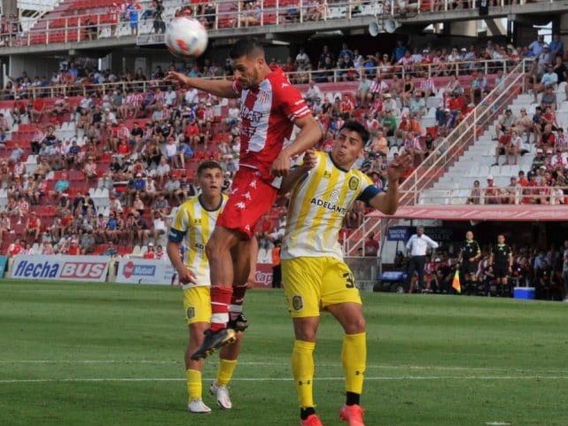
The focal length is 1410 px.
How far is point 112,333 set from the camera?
21230 millimetres

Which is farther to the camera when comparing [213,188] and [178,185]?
[178,185]

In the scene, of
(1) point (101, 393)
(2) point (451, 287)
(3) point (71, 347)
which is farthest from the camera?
(2) point (451, 287)

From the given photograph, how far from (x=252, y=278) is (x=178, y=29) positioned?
8.29 ft

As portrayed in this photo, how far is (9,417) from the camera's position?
10933 millimetres

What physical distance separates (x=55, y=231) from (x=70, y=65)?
54.0 ft

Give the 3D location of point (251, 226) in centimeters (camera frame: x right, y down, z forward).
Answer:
(-26, 11, 1129)

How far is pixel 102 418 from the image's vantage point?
11.0 metres

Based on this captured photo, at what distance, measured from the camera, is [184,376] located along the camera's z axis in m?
14.7

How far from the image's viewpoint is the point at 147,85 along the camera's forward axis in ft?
197

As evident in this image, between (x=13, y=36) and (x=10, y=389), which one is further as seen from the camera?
(x=13, y=36)

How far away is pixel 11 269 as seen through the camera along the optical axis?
48620 mm

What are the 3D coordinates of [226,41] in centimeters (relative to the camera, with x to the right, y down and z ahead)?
(-244, -729, 5968)

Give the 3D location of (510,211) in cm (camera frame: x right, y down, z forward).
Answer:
(625, -5, 3896)

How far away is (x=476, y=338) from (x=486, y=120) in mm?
25777

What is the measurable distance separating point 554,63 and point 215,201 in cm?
3484

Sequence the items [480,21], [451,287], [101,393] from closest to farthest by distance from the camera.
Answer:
[101,393], [451,287], [480,21]

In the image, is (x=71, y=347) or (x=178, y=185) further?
(x=178, y=185)

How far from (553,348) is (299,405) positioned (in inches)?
325

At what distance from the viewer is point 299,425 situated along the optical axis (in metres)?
10.7

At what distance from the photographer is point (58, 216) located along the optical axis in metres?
52.4

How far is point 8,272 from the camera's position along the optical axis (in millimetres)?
48648

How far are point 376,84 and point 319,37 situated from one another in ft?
28.8
